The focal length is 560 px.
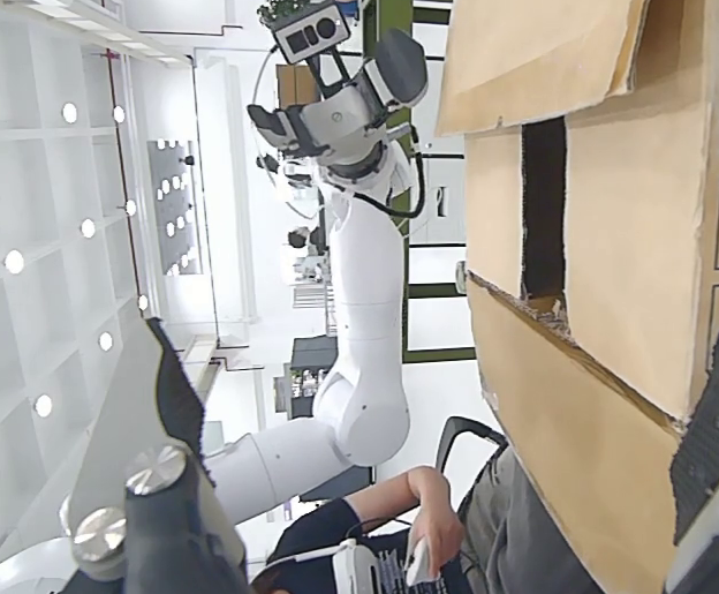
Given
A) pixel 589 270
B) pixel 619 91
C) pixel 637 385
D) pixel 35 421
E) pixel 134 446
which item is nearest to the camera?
pixel 134 446

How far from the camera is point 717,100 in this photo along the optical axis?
0.498 ft

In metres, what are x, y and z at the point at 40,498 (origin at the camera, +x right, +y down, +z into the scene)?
(-3.057, 1.943, 5.811)

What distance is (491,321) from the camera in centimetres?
41.8

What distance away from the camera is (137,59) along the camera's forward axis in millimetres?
7418

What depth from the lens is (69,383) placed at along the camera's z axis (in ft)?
21.13

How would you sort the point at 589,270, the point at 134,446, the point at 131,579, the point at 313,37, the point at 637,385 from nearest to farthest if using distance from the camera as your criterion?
the point at 131,579
the point at 134,446
the point at 637,385
the point at 589,270
the point at 313,37

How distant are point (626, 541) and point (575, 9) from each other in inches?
9.45

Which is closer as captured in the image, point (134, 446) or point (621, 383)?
point (134, 446)

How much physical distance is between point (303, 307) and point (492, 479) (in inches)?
240.82

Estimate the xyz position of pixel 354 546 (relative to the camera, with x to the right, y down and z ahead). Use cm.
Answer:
(-1.3, 40.3, 90.4)

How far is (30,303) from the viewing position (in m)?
6.03

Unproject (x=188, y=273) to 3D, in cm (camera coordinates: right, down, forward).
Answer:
(-217.7, -29.0, 749.8)

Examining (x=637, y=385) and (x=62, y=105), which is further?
(x=62, y=105)

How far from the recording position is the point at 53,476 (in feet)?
19.66

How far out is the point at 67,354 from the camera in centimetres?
639.9

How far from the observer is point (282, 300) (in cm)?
710.8

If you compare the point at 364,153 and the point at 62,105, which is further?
the point at 62,105

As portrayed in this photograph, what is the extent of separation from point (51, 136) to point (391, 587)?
6768mm

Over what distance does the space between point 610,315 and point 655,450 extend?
2.45 inches

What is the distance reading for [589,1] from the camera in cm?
19.2

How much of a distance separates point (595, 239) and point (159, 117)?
25.666 feet

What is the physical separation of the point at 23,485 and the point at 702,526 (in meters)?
6.67
